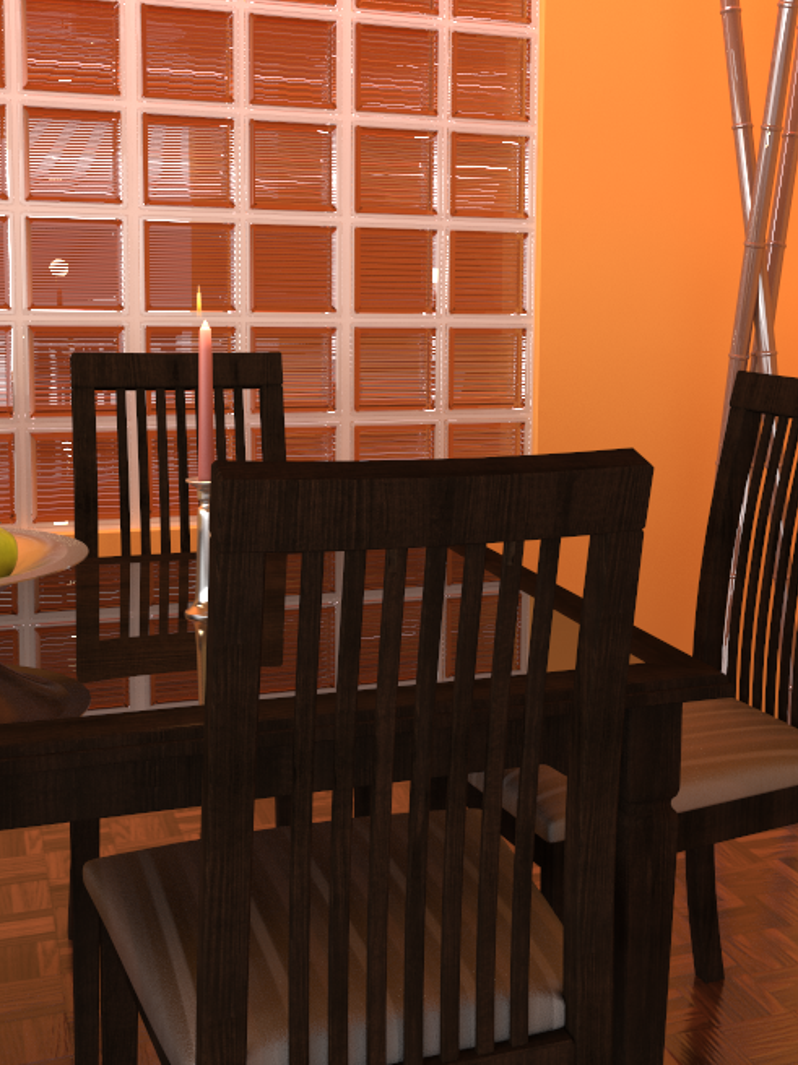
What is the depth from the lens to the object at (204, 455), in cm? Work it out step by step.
Edge pixels: (210, 324), (197, 633)
Actual span parallel to the image plane: about 30.1 cm
Span in pixels = sqrt((210 - 197)^2 + (633 - 324)^2) = 309 px
Focal length: about 1440 px
Depth = focal length * actual span / span in pixels = 1440 * 30.1 / 309 = 140.3 cm
